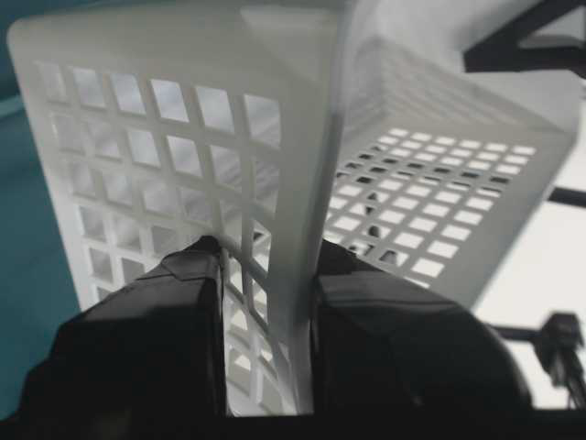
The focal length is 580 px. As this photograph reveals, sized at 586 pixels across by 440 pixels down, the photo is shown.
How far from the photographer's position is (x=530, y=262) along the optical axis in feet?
3.976

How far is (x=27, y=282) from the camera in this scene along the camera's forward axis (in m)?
0.587

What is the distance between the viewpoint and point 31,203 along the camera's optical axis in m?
0.574

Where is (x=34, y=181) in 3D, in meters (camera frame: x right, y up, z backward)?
(-0.245, 0.035, -0.573)

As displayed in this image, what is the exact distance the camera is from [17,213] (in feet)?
1.849

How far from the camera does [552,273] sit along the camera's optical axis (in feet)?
3.906

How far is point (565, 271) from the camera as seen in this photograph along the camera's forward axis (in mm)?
1175

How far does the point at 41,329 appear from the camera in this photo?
1.997 ft

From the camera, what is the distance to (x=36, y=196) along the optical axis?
57.6cm

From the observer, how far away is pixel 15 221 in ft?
1.849
